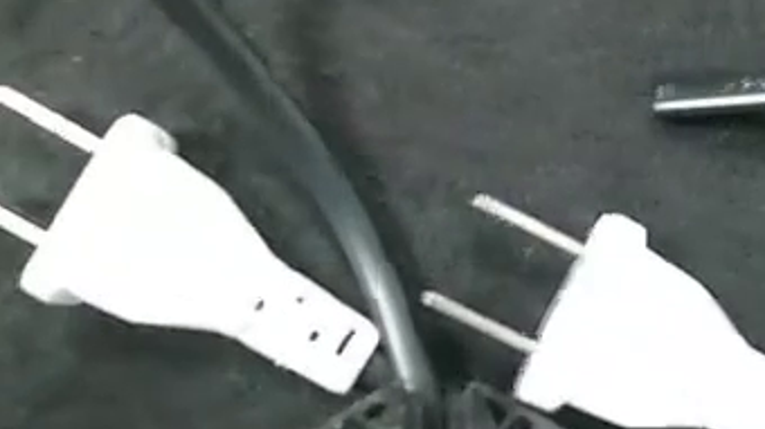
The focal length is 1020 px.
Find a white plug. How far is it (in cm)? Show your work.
Position in the image: (149, 243)
Opposite edges: (138, 322), (187, 165)
Span in the image = √((187 − 138)² + (322 − 165)²) = 164 px
Physical span ≈ 1.9 cm
Depth = focal length × physical span / span in the image = 1020 × 1.9 / 164 = 11.8 cm
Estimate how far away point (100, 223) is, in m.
0.117
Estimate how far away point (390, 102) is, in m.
0.127
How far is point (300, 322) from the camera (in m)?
0.121
